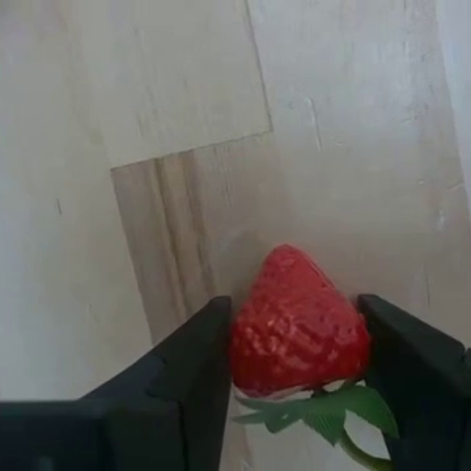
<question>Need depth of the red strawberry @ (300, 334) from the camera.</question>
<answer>8.9 centimetres</answer>
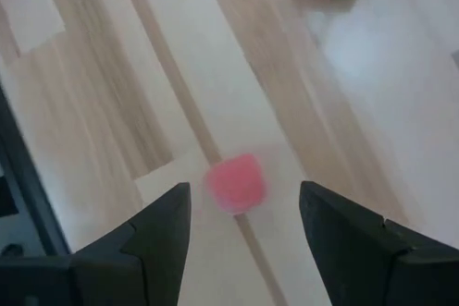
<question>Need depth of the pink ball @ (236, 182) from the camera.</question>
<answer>14.7 centimetres</answer>
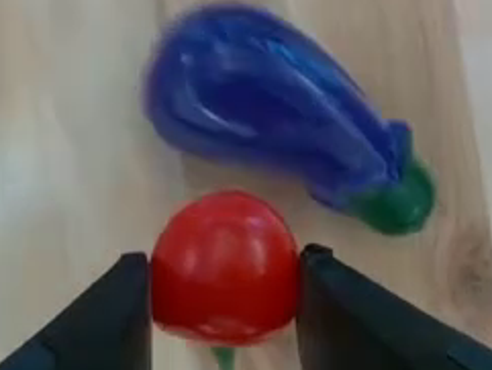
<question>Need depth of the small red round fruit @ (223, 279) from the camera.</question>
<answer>10.0 centimetres</answer>
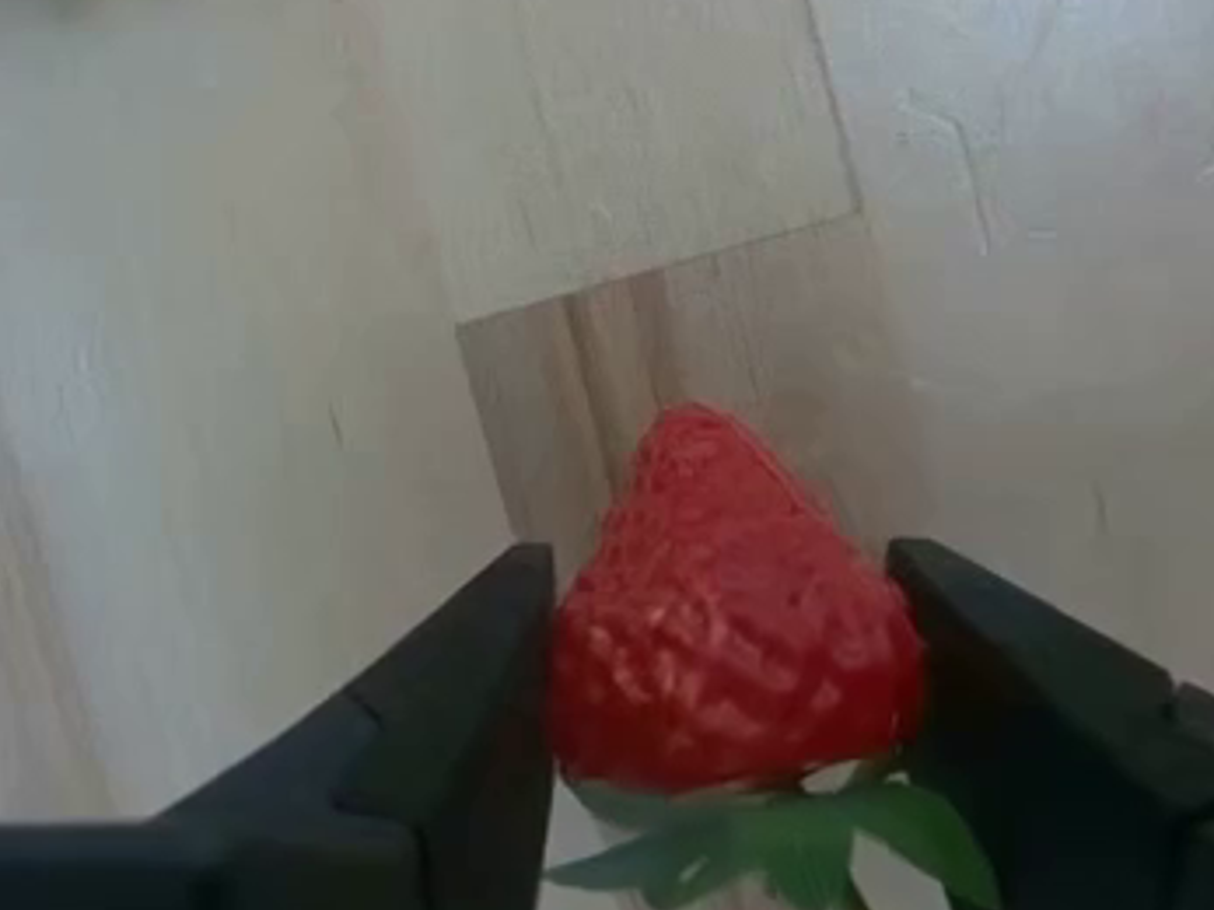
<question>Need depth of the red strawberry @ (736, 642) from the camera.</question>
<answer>8.5 centimetres</answer>
